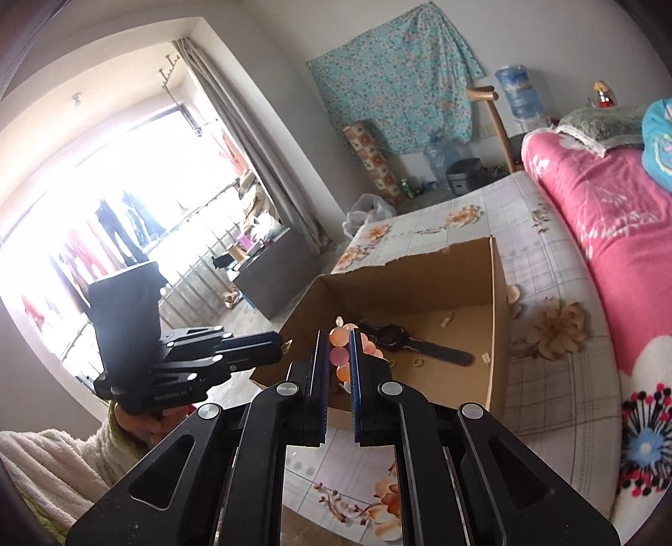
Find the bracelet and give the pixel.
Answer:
(339, 355)

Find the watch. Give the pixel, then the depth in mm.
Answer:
[416, 342], 366 mm

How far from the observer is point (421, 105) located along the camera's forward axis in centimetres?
163.9

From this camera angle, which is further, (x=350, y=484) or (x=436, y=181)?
(x=436, y=181)

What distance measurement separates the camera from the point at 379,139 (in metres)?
1.98

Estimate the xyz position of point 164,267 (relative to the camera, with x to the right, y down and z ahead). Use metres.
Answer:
(-1.729, -0.086, 2.161)

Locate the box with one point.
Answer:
[500, 319]

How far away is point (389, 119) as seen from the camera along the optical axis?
5.996 ft

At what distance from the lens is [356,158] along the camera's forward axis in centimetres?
209.5

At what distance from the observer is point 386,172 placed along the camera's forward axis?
2003mm

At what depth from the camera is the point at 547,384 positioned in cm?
19.2

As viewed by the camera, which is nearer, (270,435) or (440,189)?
(270,435)

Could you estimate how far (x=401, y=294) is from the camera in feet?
1.35

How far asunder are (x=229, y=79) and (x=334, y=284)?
1.99 metres

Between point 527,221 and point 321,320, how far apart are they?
451mm

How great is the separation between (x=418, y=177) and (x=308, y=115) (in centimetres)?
106.1

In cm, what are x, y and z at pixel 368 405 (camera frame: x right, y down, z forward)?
(0.9, 4.1, 7.5)

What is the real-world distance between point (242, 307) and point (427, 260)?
2253 millimetres

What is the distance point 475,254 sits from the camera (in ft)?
1.00

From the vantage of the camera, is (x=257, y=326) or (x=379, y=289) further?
(x=257, y=326)
